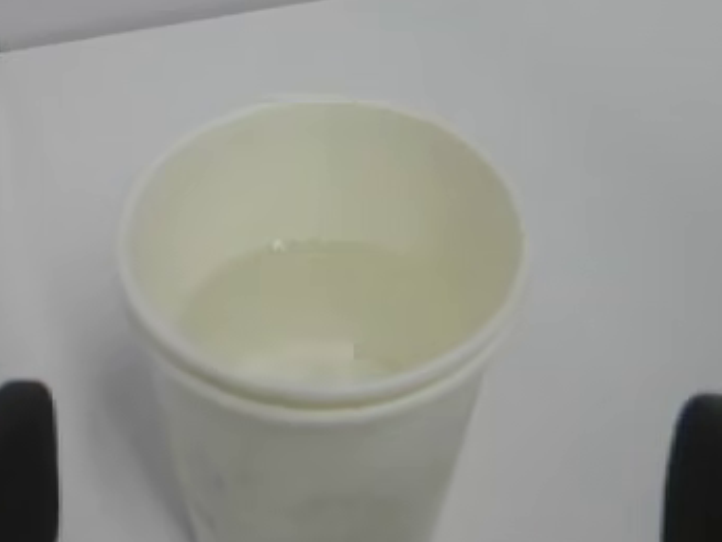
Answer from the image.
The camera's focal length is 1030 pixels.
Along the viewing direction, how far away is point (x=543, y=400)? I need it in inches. 10
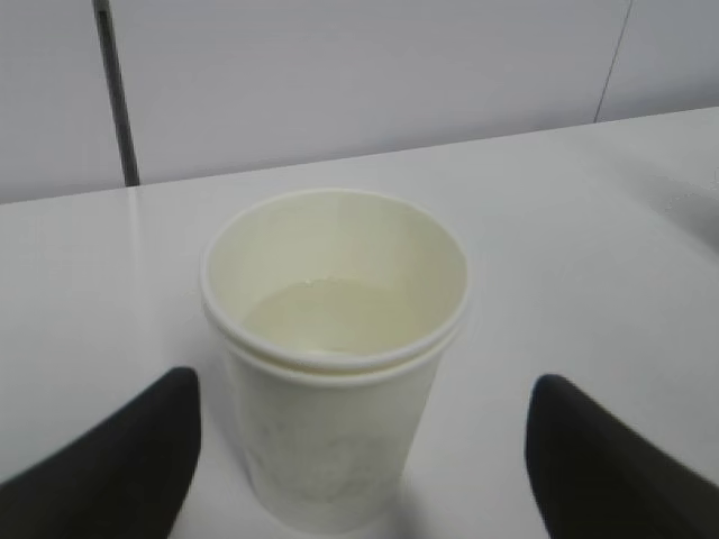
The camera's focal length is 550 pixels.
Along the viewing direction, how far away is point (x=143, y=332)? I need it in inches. 9
